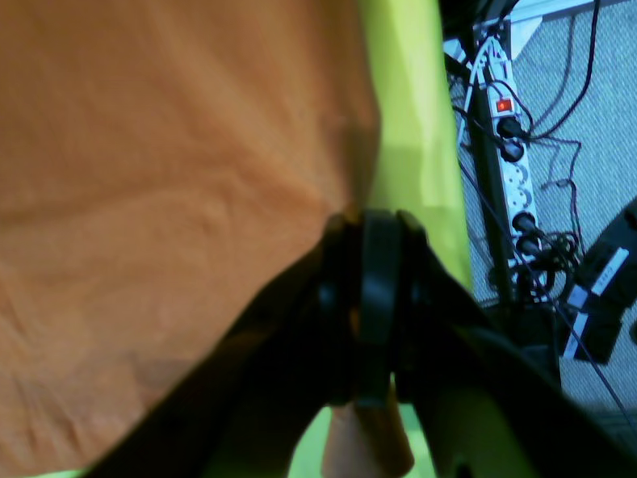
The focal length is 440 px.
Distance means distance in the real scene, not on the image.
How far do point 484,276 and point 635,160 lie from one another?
36.9 centimetres

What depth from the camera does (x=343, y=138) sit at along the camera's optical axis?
0.484 feet

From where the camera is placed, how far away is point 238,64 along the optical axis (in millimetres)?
157

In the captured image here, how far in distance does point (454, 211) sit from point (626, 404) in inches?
40.47

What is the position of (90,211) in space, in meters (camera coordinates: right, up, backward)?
(-0.086, 0.010, -0.178)

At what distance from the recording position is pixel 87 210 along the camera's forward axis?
0.18 metres

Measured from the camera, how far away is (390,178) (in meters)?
0.15

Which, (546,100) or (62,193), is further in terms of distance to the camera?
(546,100)

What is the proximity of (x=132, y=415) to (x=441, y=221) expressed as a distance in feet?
0.49

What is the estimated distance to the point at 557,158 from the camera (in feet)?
2.73

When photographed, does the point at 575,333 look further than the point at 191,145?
Yes

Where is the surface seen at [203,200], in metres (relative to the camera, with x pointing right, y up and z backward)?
(-0.042, 0.014, -0.168)

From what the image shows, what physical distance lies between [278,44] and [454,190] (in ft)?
0.25

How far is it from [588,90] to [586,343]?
0.49 m

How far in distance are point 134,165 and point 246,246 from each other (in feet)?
0.17

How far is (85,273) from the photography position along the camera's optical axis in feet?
0.60

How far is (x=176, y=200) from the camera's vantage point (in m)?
0.17

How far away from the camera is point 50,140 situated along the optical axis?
0.18 metres

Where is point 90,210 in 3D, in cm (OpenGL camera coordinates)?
(-8.6, 1.1, -17.7)

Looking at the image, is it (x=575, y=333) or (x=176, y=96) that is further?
(x=575, y=333)

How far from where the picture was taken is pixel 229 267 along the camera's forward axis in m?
0.17
